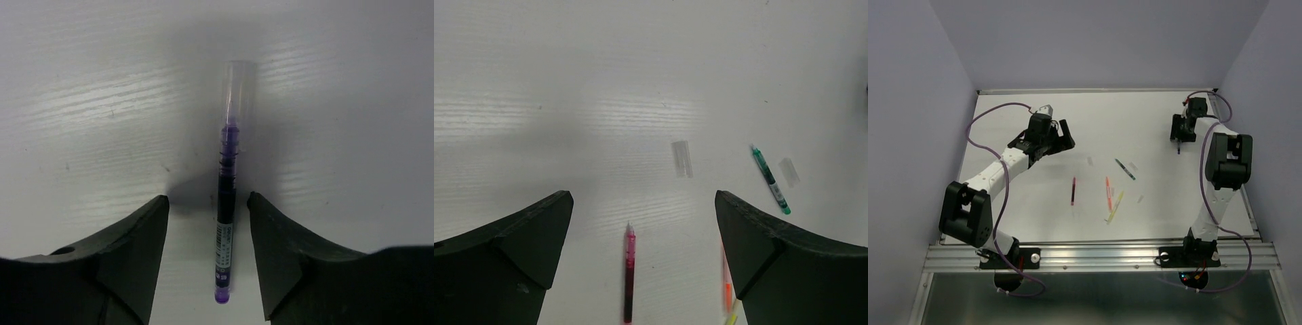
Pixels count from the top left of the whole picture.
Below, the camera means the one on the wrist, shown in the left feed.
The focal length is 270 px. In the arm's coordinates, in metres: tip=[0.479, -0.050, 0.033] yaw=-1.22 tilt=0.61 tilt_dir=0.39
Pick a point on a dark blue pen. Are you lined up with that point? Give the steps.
Dark blue pen: pixel (227, 223)
Spot straight below the gripper: (209, 196)
Error right in the picture ~ 0.009 m
Error up in the picture ~ -0.013 m
Picture right, in the arm's axes = (cos(yaw), sin(yaw)) = (cos(-1.22), sin(-1.22)) = (0.344, -0.939)
Picture up, in the arm's axes = (-sin(yaw), cos(yaw)) = (0.939, 0.344)
Move = error right * picture right + error up * picture up = 0.009 * (0.344, -0.939) + (-0.013) * (0.939, 0.344) = (-0.009, -0.013) m
Target = tip + move = (0.479, -0.050) + (-0.009, -0.013) = (0.470, -0.063) m
Length of the move = sqrt((-0.009)**2 + (-0.013)**2) = 0.016 m
Lined up (within 0.02 m)? 0.016 < 0.02, so yes
